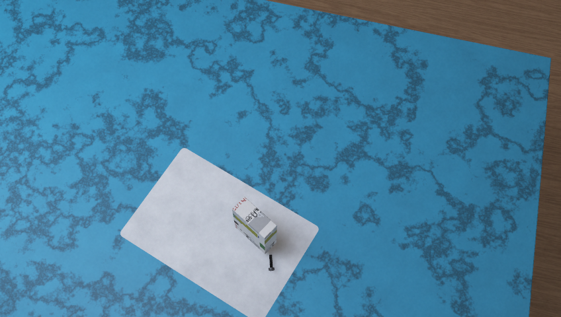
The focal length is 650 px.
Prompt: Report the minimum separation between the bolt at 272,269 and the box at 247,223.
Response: around 0.7 centimetres

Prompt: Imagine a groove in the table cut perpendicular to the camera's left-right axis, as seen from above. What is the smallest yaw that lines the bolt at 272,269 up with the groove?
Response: around 6°

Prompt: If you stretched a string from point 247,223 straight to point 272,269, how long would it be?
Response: around 12.5 centimetres

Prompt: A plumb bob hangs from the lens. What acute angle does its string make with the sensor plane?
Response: around 68°

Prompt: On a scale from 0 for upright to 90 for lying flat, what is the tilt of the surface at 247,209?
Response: around 90°

